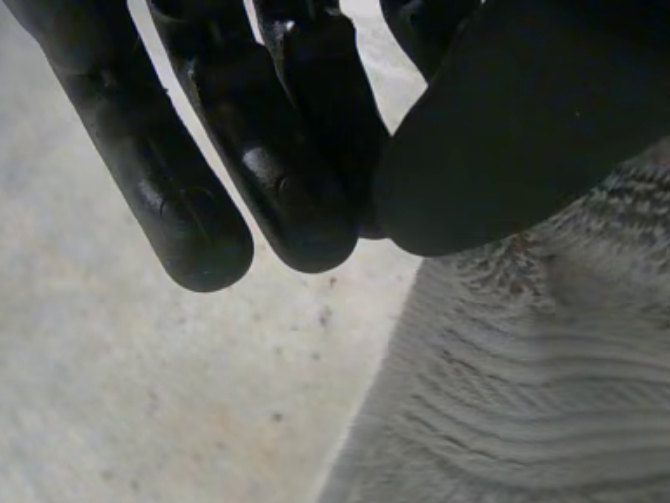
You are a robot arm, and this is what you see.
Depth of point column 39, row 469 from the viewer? About 721 millimetres from the camera.
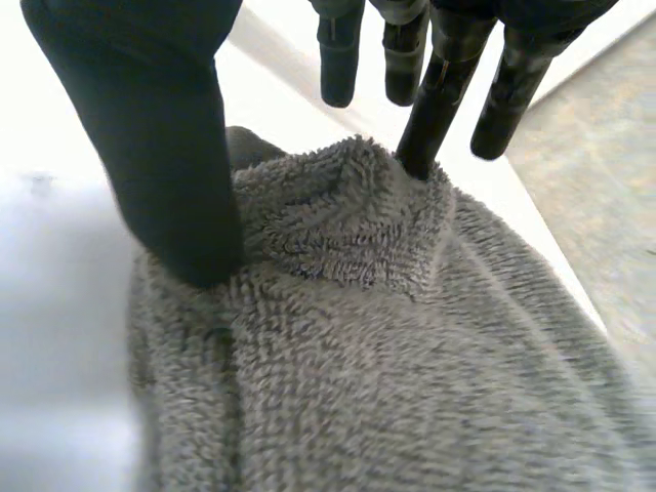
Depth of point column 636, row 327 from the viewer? About 544 millimetres from the camera.
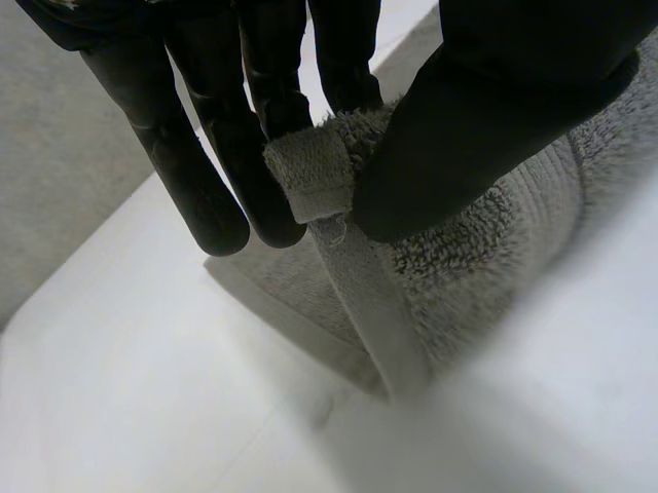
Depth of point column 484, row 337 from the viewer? About 206 millimetres from the camera.
